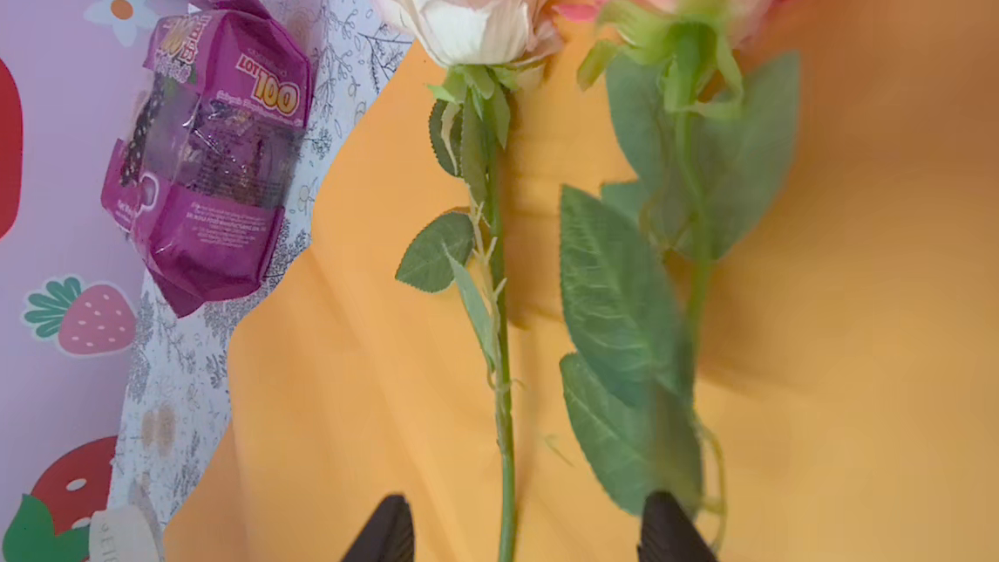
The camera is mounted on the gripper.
(1) Is advancing the gripper 10cm enough to take its fingertips past the purple snack packet at [198, 178]?
A. Yes
B. No
Solution: B.
(2) For alignment with the gripper, which side of the frame should the purple snack packet at [198, 178] be shifted toward?
A. left
B. right
Solution: B.
